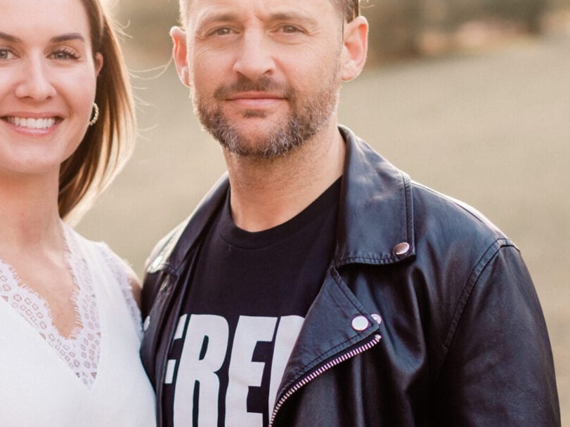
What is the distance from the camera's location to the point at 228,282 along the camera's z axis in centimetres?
277

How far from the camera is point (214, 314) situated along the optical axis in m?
2.73

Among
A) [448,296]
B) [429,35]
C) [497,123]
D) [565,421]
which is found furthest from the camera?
[429,35]

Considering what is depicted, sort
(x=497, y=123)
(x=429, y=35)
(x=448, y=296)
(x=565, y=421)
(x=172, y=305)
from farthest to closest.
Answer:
(x=429, y=35) > (x=497, y=123) > (x=565, y=421) > (x=172, y=305) > (x=448, y=296)

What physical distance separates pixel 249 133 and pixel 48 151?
529mm

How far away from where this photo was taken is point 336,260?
8.24 feet

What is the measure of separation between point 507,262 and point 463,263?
0.10 meters

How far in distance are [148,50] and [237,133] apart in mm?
38718

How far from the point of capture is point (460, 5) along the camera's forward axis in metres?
32.3

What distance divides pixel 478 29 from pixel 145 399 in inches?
1590

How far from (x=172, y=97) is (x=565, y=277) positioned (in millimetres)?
24354

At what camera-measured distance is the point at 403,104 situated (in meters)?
25.6

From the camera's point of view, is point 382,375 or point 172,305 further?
point 172,305

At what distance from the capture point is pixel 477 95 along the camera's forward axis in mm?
25285

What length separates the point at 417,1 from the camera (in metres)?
33.6

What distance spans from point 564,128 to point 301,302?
57.0 ft

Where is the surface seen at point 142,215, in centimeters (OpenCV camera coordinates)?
(-229, 3, 1677)

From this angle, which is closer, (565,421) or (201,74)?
(201,74)

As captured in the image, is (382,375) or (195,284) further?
(195,284)

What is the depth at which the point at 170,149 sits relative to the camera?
2397 centimetres

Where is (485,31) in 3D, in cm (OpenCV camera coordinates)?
(733, -674, 4122)

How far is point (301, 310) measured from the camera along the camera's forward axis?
2.59 meters

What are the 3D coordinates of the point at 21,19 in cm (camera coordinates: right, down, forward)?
(-67, -50, 265)
